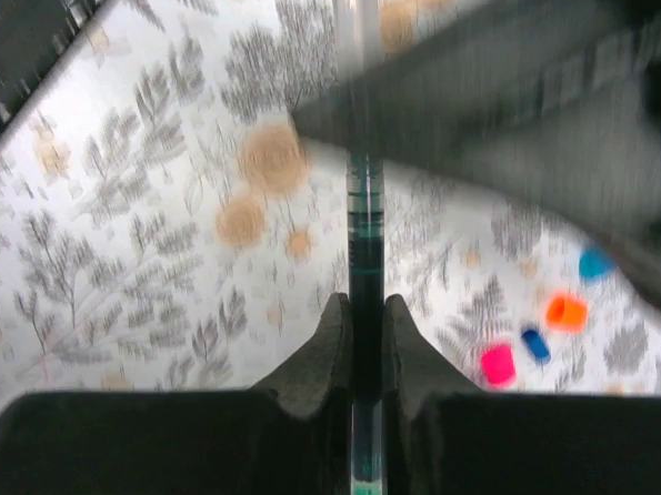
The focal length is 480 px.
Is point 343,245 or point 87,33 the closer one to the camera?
point 87,33

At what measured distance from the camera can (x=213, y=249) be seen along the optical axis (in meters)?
0.287

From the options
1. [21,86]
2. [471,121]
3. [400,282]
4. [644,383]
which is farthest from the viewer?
[644,383]

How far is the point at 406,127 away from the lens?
10.5 centimetres

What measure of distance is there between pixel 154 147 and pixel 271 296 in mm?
111

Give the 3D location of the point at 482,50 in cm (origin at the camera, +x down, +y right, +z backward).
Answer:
(-4.2, 3.2, -9.9)

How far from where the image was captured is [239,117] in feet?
0.889

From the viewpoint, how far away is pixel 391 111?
105mm

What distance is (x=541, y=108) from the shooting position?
0.098 metres

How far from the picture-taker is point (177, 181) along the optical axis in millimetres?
270

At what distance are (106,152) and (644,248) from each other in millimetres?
246

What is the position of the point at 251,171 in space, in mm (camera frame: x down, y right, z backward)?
(-44, -45, -282)

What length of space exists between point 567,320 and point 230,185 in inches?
11.86

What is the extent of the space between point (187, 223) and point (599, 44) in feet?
0.759

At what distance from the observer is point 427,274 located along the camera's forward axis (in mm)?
341

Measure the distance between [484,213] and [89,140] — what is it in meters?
0.253

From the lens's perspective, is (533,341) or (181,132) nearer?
(181,132)

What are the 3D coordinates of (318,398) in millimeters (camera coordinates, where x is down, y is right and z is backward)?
(22, -2, -71)

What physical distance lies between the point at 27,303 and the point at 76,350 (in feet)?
0.117

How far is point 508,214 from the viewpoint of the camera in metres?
0.350

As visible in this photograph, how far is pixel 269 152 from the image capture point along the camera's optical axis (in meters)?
0.282

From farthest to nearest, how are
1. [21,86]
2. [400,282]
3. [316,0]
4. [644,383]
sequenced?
[644,383], [400,282], [316,0], [21,86]

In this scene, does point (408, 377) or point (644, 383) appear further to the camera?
point (644, 383)
